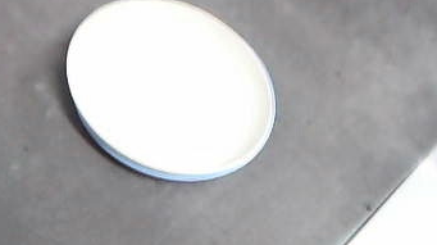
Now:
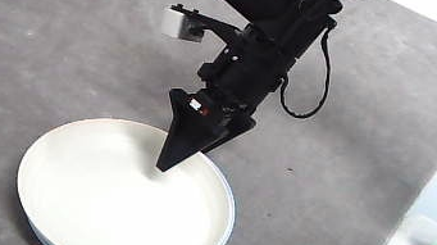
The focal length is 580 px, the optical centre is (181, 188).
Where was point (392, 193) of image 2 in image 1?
out of view
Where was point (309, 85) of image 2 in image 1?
out of view
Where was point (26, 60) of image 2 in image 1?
out of view
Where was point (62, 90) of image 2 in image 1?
out of view
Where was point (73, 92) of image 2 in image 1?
out of view
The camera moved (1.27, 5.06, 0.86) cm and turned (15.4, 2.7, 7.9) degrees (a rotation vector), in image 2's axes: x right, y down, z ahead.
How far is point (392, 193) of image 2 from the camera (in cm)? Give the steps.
Same point in image 1: out of view, so can't triangulate
Depth by eye: about 65.3 cm
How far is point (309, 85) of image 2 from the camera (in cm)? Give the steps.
Same point in image 1: out of view, so can't triangulate
Depth by eye: about 77.4 cm
